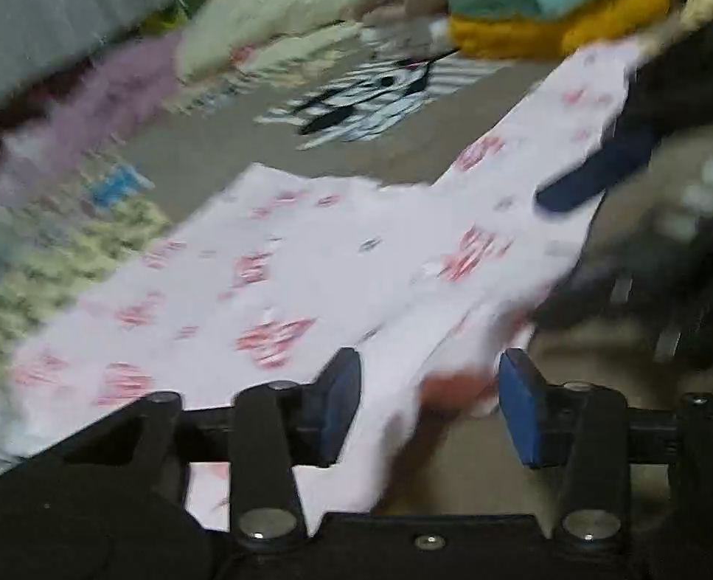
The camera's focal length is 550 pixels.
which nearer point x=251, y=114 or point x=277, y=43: Point x=251, y=114
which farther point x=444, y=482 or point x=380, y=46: Point x=380, y=46
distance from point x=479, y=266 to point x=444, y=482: 114 millimeters
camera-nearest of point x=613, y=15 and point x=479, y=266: Point x=479, y=266
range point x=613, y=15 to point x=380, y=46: 341 millimeters
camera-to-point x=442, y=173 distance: 351 millimeters
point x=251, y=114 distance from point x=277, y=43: 390 millimeters
